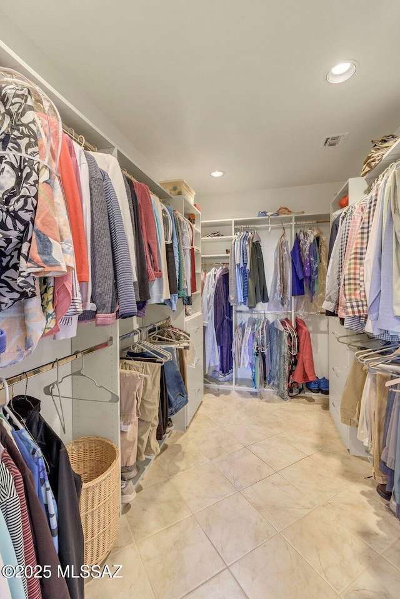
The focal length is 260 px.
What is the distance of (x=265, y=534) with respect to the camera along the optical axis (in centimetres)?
140

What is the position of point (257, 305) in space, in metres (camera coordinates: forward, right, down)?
(3.46, 0.77, 0.08)

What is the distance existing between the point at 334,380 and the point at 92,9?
10.1 ft

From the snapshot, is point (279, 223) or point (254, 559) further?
point (279, 223)

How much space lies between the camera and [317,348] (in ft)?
10.9

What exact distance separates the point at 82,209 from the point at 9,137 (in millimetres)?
298

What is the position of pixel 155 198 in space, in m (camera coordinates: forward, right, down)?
(1.67, -0.28, -0.65)

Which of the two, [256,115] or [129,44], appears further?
[256,115]

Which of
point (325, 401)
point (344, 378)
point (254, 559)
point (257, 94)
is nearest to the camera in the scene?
point (254, 559)

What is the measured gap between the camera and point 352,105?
180 cm

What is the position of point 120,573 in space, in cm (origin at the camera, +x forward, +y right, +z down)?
(121, -37, 128)

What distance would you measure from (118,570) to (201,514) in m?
0.50

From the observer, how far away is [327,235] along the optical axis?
10.6 feet

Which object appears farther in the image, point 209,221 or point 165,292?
point 209,221

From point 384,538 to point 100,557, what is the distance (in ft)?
4.78

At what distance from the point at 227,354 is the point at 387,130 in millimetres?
2685

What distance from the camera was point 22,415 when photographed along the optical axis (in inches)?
39.0

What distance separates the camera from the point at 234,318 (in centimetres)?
337

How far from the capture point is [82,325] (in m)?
1.42

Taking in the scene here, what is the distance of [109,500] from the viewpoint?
1.24 m

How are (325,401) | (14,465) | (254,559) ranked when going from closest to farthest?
(14,465) < (254,559) < (325,401)

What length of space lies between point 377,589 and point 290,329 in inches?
85.8

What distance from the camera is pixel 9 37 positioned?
1.23m
